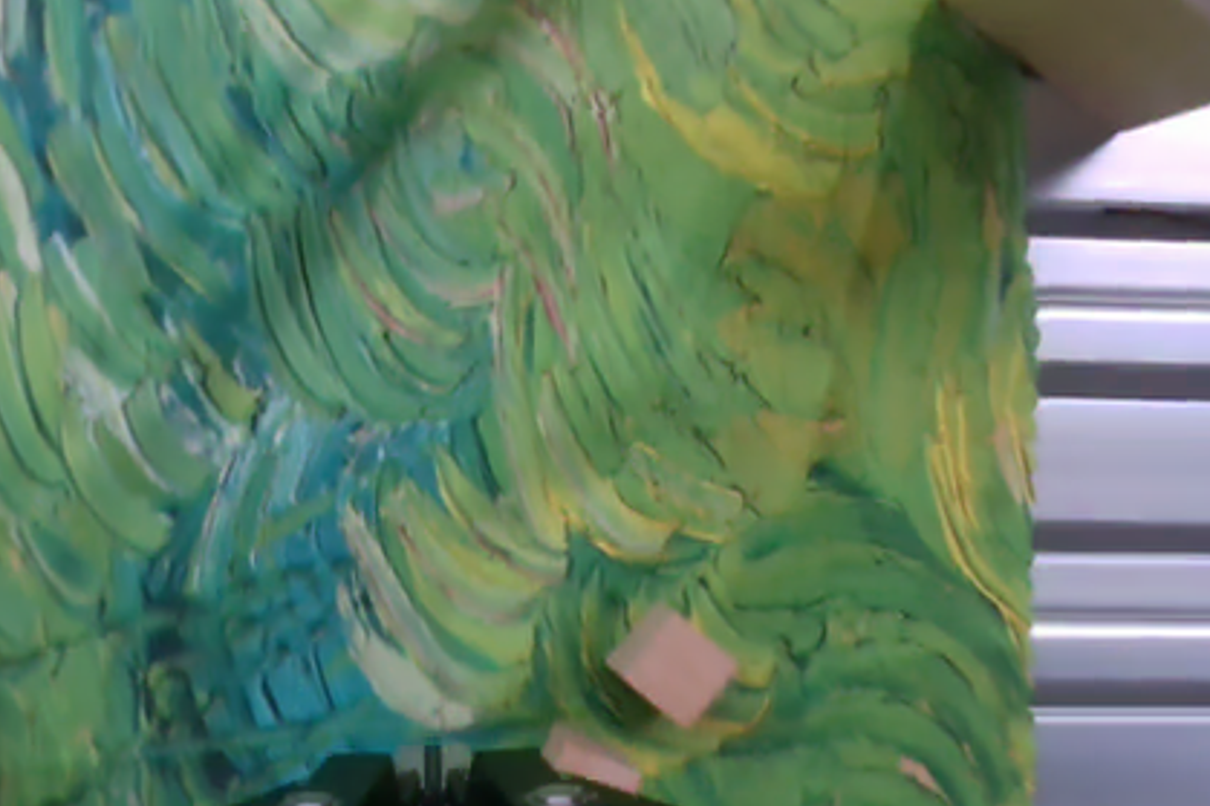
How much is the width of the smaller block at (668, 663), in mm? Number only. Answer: 24
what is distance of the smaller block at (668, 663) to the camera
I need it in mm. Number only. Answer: 304
